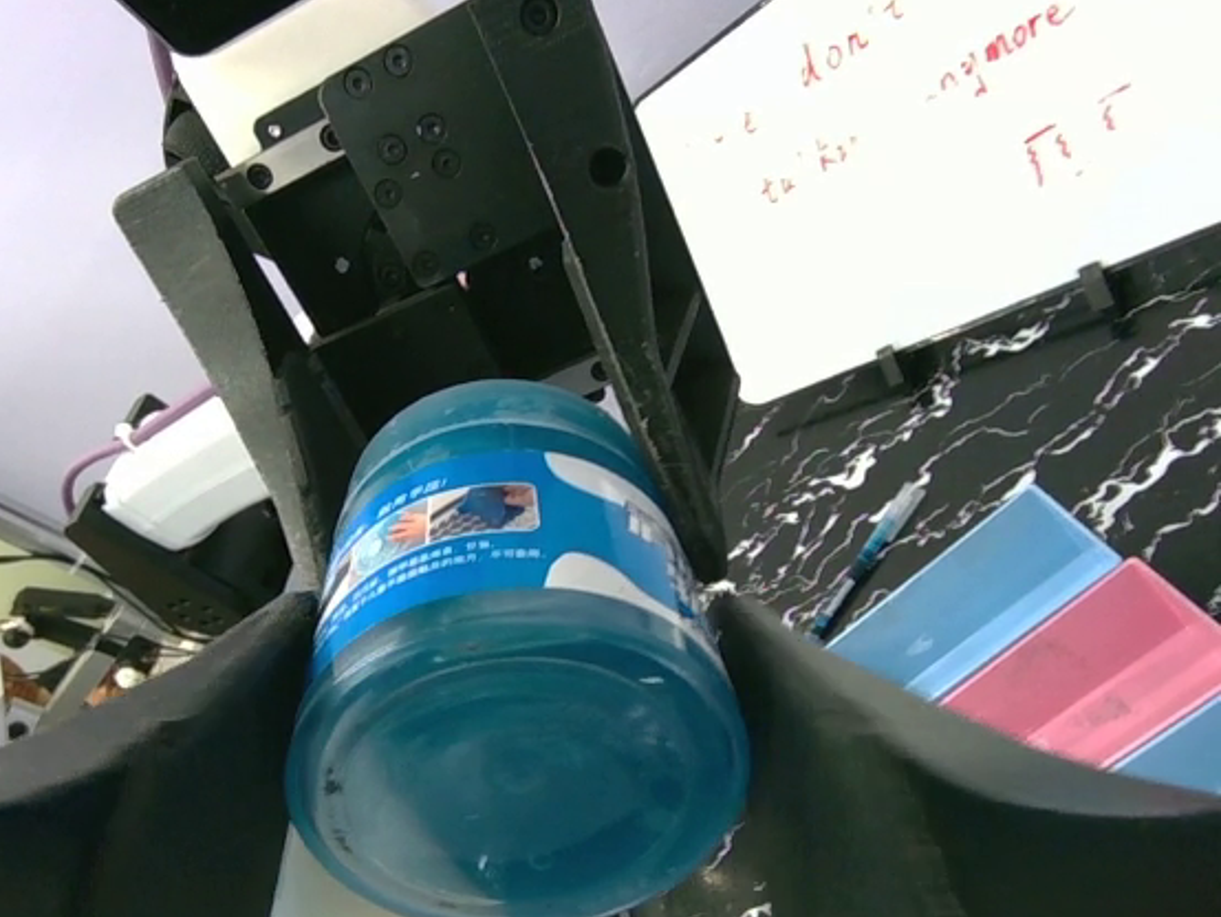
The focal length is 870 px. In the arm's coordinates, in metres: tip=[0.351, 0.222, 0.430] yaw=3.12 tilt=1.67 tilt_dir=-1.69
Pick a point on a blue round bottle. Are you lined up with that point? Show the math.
Blue round bottle: pixel (519, 748)
Where the gripper would land if lowered straight down: below the picture
Offset right in the picture ~ 0.013 m
Offset up in the picture ~ -0.039 m, ignoring height (the point only appears above the landing spot because of the viewpoint)
Picture right, in the arm's axes = (cos(yaw), sin(yaw)) = (cos(3.12), sin(3.12)) = (-1.000, 0.022)
Picture up, in the arm's axes = (-sin(yaw), cos(yaw)) = (-0.022, -1.000)
Move = offset right * picture right + offset up * picture up = 0.013 * (-1.000, 0.022) + (-0.039) * (-0.022, -1.000) = (-0.012, 0.039) m
Target = tip + move = (0.351, 0.222) + (-0.012, 0.039) = (0.339, 0.261) m
Distance to move = sqrt((-0.012)**2 + 0.039**2) = 0.041 m
Lined up (within 0.02 m)? 0.041 >= 0.02, so no
